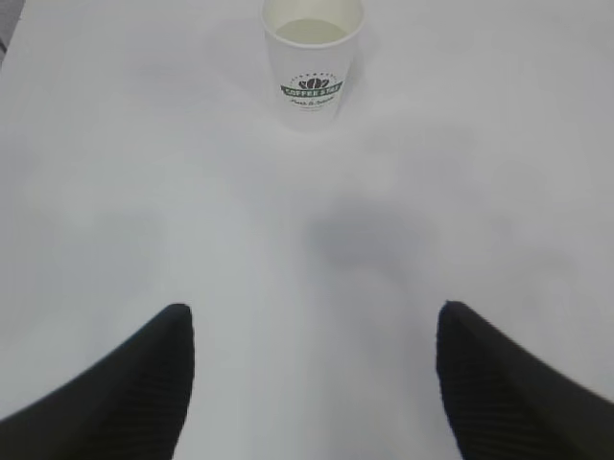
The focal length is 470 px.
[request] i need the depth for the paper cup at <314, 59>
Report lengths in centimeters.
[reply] 31 cm
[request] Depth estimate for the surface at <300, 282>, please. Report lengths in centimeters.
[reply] 31 cm
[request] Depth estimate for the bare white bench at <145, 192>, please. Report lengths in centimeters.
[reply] 35 cm
